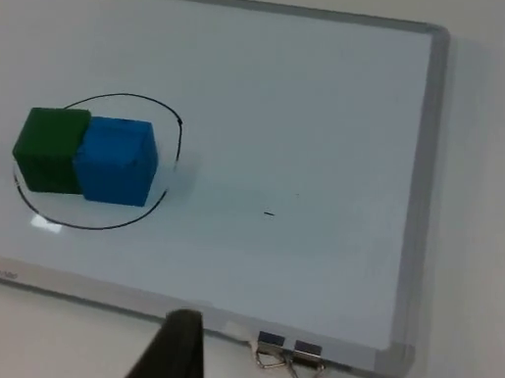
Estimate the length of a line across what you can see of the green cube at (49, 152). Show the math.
True span: about 6.8 cm
Endpoints: (44, 191), (55, 109)
Span in the image = sqrt((55 - 44)^2 + (191 - 109)^2) = 83 px
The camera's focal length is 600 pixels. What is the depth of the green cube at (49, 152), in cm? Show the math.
Distance from the camera = focal length * true span / span in the image = 600 * 6.8 / 83 = 49.2 cm
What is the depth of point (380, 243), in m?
0.456
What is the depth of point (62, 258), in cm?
45.6
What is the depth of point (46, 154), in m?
0.458
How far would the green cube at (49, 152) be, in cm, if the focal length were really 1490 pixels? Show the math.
Distance from the camera = focal length * true span / span in the image = 1490 * 6.8 / 83 = 122.1 cm
